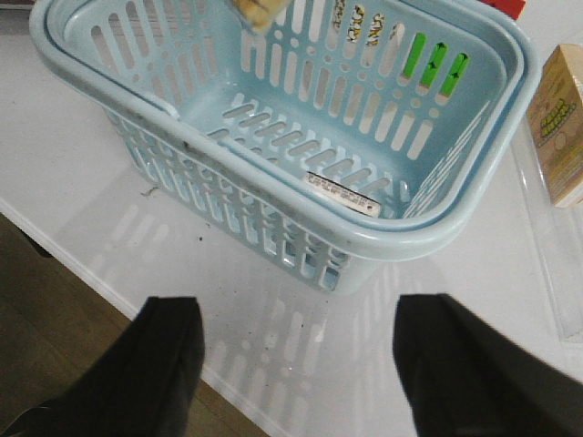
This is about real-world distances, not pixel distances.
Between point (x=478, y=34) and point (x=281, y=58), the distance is 20 centimeters.
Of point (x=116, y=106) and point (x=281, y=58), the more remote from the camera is point (x=281, y=58).
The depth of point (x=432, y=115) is 40 centimeters.
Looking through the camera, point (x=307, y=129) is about 50 centimeters away.
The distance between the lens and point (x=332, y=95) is 46 centimeters.
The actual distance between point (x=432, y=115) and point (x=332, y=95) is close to 10 centimeters.
